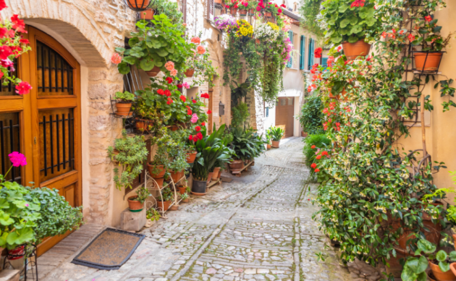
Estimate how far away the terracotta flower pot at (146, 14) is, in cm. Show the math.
Opposite edges: (138, 13), (154, 13)
Physical size ≈ 23.3 cm
Size in the image = 154 − 138 = 16 px
Focal length ≈ 360 px
Depth = focal length × physical size / size in the image = 360 × 23.3 / 16 = 524.2 cm
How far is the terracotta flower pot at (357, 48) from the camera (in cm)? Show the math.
Opposite edges: (342, 46), (370, 46)
Physical size ≈ 34.1 cm
Size in the image = 370 − 342 = 28 px
Depth = focal length × physical size / size in the image = 360 × 34.1 / 28 = 438.4 cm
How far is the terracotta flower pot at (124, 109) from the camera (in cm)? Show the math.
Opposite edges: (115, 104), (131, 104)
Physical size ≈ 21.6 cm
Size in the image = 131 − 115 = 16 px
Depth = focal length × physical size / size in the image = 360 × 21.6 / 16 = 486.0 cm
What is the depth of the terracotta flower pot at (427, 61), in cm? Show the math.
Opposite edges: (413, 54), (442, 54)
Physical size ≈ 27.8 cm
Size in the image = 442 − 413 = 29 px
Depth = focal length × physical size / size in the image = 360 × 27.8 / 29 = 345.1 cm
